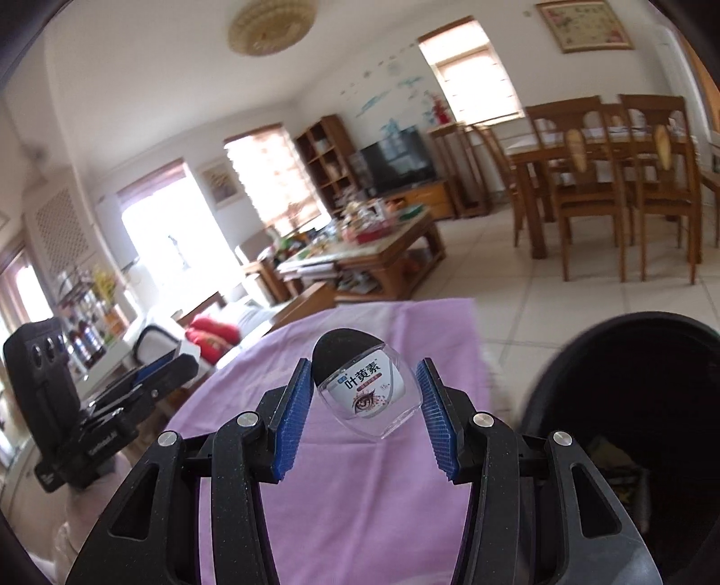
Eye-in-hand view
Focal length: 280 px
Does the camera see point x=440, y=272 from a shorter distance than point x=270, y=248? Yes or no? Yes.
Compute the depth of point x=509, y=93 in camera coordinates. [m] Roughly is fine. 2.2 metres.
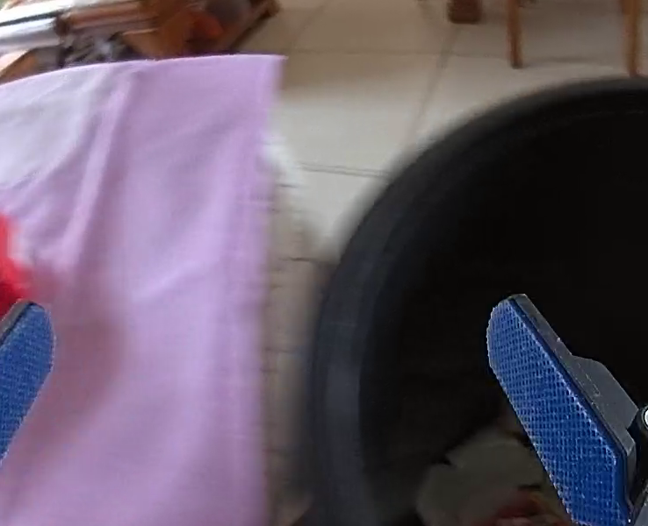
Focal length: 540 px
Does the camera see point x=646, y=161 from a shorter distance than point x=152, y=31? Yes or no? Yes.
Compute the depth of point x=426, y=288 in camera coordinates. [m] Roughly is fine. 0.2 metres.
